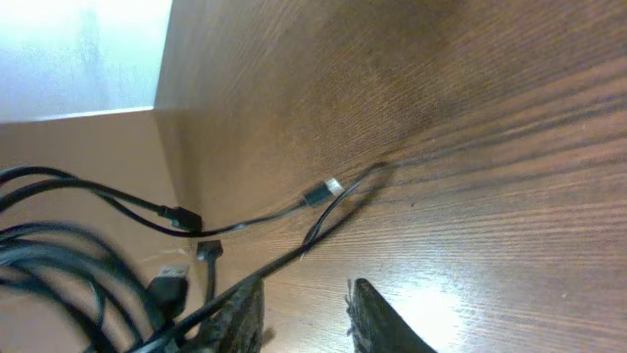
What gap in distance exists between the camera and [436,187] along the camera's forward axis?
182 millimetres

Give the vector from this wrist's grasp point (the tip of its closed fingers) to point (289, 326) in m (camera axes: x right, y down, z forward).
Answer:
(-0.027, 0.157, 0.310)

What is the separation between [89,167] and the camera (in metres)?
0.804

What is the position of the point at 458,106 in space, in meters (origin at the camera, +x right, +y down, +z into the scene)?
(0.075, -0.035, 0.160)

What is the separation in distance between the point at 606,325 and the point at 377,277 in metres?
0.134

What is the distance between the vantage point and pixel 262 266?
44.2 cm

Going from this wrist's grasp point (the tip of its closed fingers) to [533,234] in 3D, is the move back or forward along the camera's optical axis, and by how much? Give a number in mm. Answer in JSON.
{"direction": "forward", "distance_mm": 49}

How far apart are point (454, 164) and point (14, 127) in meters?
0.982

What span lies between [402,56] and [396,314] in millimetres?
154

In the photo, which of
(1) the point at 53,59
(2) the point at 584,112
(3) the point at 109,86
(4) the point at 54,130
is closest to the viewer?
(2) the point at 584,112

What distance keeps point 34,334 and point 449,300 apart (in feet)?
2.882

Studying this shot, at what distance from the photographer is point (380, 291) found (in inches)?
9.51

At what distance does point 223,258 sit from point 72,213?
442 mm

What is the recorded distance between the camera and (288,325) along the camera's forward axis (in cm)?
40.8

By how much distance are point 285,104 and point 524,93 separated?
8.08 inches

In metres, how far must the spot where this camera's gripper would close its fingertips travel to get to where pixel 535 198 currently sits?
0.112

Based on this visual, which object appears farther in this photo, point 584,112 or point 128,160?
point 128,160

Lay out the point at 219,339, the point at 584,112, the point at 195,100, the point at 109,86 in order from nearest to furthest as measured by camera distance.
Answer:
the point at 219,339 < the point at 584,112 < the point at 195,100 < the point at 109,86

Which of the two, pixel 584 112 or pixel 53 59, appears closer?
pixel 584 112

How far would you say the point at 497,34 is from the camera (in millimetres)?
139

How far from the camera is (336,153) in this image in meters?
0.252

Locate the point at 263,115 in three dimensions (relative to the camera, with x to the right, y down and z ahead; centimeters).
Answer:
(-5.1, -6.5, 34.4)

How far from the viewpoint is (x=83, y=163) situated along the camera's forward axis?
2.622 feet

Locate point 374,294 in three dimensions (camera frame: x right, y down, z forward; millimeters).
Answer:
(16, 30, 79)

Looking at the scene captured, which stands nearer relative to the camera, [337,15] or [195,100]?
[337,15]

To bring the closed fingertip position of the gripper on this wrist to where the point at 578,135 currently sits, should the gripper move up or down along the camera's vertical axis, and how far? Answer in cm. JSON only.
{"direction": "up", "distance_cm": 5.0}

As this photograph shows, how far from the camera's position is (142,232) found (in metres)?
0.825
